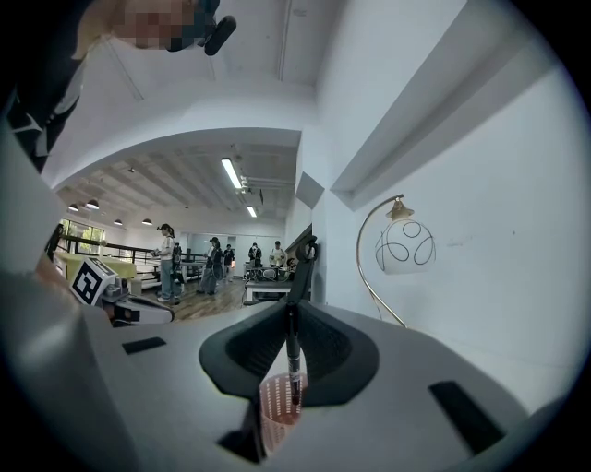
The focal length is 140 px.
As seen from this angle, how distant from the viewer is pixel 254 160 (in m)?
2.847

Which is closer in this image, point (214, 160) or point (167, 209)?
point (214, 160)

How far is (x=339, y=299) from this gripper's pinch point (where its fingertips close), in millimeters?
796

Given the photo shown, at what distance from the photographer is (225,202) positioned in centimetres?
481.3

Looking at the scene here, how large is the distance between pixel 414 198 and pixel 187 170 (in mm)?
4667

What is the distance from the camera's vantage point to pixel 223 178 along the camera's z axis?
363.7 centimetres

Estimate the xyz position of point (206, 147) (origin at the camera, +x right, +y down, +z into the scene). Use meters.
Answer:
(-1.921, -1.856, 2.410)

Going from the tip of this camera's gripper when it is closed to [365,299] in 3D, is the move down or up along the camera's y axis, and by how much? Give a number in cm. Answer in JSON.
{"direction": "down", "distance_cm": 31.3}

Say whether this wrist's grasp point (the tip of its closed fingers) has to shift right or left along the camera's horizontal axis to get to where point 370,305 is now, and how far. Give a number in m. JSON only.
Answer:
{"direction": "right", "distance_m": 0.402}

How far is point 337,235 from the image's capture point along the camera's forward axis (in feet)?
2.771

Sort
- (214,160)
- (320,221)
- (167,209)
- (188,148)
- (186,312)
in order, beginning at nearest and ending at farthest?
(320,221)
(186,312)
(188,148)
(214,160)
(167,209)

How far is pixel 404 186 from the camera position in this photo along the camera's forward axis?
45.7 cm

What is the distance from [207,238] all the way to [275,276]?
450.8cm

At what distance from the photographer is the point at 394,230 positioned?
24.7 cm

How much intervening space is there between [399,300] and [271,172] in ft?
11.466

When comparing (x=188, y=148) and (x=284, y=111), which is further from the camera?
(x=188, y=148)

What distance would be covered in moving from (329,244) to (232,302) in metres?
2.952

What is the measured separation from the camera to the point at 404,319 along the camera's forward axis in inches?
16.36

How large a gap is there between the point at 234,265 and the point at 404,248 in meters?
5.014

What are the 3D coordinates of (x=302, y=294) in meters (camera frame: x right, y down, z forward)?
(0.034, 0.319, 0.699)

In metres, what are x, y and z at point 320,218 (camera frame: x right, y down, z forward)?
(0.180, -0.116, 0.988)

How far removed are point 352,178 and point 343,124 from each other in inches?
12.75

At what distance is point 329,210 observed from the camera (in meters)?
0.876

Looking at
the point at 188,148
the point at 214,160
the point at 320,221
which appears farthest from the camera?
the point at 214,160

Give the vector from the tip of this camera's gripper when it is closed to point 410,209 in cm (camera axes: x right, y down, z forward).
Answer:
(26.8, -10.9, 15.7)

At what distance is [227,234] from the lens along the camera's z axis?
4.688 metres
